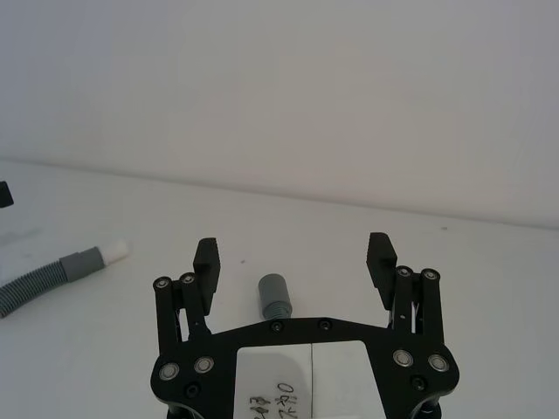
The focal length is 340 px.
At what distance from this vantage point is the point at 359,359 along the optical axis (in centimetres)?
10.8

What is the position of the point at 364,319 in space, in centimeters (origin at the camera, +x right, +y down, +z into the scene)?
(7.8, 10.4, 32.2)

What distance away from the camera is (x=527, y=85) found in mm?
373

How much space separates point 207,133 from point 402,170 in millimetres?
267

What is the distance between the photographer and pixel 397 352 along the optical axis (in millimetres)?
110

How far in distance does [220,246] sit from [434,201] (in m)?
0.292

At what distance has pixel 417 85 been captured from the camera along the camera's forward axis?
0.392m

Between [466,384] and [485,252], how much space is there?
190mm

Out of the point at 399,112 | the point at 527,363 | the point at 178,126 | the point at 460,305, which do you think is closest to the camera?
the point at 527,363

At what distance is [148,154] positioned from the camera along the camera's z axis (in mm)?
507

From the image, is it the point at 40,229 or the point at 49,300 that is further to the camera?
the point at 40,229

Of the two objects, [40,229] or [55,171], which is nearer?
[40,229]

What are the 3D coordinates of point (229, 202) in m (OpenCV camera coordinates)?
(-0.072, -0.010, 0.479)

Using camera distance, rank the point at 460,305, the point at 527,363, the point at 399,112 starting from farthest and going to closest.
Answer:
1. the point at 399,112
2. the point at 460,305
3. the point at 527,363

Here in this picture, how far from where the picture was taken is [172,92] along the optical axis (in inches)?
17.57

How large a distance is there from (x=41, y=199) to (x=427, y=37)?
522mm

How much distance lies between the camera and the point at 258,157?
477 millimetres

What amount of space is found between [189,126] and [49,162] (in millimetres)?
261

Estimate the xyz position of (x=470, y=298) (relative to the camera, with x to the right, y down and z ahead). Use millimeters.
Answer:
(194, 92, 349)

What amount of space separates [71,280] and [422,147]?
42.5 cm

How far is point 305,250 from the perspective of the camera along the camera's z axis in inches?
15.78

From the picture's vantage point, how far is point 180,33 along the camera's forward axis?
1.326ft

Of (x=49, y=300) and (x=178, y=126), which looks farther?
(x=178, y=126)
